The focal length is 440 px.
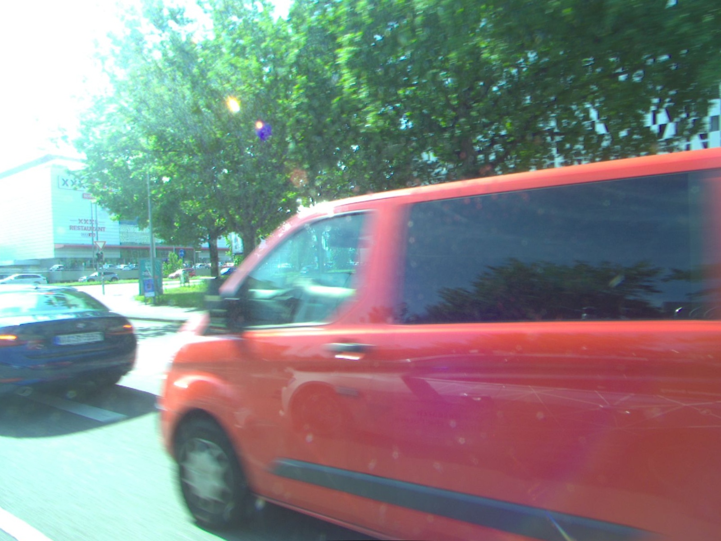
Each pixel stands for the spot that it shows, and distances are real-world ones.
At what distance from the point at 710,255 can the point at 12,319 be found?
607cm

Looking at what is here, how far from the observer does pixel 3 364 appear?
478cm

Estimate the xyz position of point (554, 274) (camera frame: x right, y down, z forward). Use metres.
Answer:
(0.78, 0.01, 1.75)

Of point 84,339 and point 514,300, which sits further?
point 84,339

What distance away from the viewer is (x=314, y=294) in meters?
2.66

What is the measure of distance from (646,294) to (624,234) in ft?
1.65

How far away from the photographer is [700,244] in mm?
1510

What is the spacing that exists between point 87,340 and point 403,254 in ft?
16.1

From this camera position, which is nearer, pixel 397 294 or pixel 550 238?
pixel 550 238

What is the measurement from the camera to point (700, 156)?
1.56 m

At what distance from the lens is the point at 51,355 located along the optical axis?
5117 mm

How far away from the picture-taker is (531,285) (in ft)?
5.75

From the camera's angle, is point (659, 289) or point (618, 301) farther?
point (659, 289)

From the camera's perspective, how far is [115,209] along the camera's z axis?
2787cm

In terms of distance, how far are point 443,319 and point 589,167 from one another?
875 mm

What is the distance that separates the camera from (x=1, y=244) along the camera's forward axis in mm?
57745

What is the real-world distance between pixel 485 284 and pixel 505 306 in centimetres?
13

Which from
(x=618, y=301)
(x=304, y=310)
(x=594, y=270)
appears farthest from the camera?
(x=304, y=310)

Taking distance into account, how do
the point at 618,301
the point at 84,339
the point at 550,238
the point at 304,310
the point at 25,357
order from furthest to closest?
the point at 84,339 → the point at 25,357 → the point at 304,310 → the point at 550,238 → the point at 618,301

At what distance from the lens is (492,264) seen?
1.90 metres

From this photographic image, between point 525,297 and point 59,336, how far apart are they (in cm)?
542

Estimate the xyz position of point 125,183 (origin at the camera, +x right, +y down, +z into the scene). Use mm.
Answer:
(-13500, -4828, 26088)

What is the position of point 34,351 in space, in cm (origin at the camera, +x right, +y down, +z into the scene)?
(-359, 86, 498)
